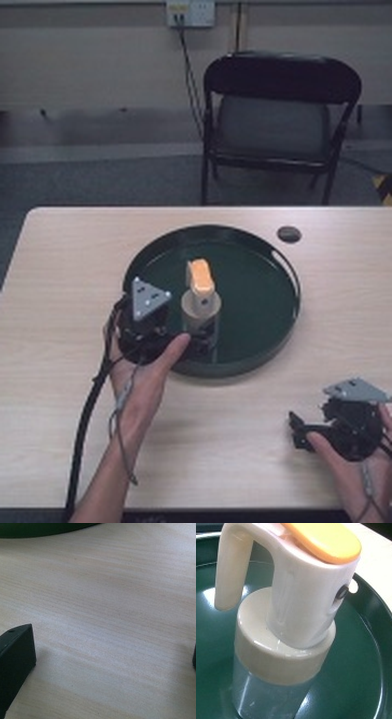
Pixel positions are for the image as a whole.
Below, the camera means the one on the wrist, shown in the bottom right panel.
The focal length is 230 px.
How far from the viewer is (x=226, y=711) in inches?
7.87

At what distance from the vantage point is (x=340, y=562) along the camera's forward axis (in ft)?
0.30

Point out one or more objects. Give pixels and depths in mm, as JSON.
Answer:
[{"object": "bottle", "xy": [288, 623], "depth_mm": 118}]

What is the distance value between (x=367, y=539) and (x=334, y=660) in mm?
356

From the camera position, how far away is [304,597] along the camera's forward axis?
4.14 inches

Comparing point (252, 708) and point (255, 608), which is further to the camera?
point (252, 708)

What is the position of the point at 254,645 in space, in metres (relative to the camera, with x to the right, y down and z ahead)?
(-0.021, 0.013, 0.125)

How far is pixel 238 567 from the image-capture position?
0.518 feet

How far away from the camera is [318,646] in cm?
13.1

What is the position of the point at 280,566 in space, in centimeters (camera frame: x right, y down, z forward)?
(-0.6, -2.5, 10.5)

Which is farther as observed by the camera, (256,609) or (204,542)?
(204,542)

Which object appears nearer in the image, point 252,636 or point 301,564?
point 301,564

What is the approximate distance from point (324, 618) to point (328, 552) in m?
0.04

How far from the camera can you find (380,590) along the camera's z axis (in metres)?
0.38

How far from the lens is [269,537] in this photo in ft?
0.34

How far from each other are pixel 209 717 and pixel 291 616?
0.14 metres

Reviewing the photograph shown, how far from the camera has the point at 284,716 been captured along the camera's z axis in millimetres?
179

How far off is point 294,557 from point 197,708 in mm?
166
